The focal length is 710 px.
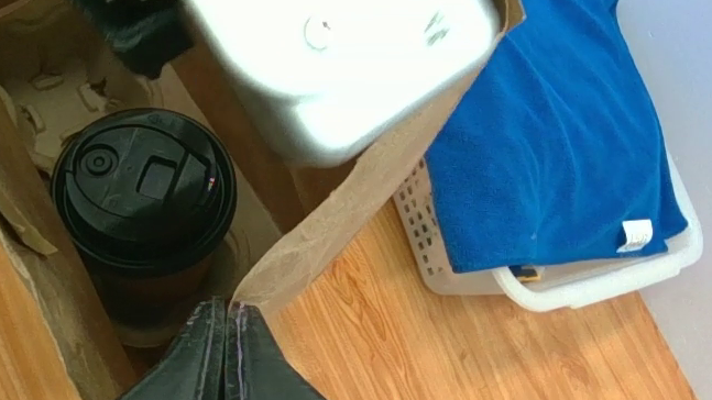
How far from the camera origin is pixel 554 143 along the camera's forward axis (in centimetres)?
53.7

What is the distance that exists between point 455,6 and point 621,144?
517mm

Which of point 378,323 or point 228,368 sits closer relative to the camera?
point 228,368

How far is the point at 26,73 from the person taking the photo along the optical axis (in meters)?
0.434

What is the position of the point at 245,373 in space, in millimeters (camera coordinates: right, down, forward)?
(-16, 25, 102)

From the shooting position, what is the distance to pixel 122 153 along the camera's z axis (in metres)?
0.318

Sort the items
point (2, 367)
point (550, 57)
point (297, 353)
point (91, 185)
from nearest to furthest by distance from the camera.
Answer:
point (91, 185) < point (2, 367) < point (297, 353) < point (550, 57)

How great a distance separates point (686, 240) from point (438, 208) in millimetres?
276

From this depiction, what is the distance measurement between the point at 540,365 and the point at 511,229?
19.9cm

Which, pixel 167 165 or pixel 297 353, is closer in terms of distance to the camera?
pixel 167 165

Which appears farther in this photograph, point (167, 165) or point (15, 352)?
point (15, 352)

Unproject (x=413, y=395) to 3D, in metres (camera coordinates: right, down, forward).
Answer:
(0.041, 0.145, 0.534)

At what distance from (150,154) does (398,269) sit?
11.55 inches

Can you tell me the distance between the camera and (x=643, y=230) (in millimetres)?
610

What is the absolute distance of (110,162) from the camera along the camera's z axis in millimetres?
316

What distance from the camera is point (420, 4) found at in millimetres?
118

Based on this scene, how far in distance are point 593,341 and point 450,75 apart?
614 millimetres

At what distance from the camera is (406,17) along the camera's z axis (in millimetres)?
117

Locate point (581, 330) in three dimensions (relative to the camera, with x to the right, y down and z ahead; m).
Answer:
(0.199, 0.119, 0.681)

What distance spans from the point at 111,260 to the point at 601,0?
0.526 meters

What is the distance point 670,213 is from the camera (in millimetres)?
643

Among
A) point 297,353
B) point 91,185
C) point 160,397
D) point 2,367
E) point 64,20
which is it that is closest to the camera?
point 160,397

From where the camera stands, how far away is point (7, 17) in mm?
427
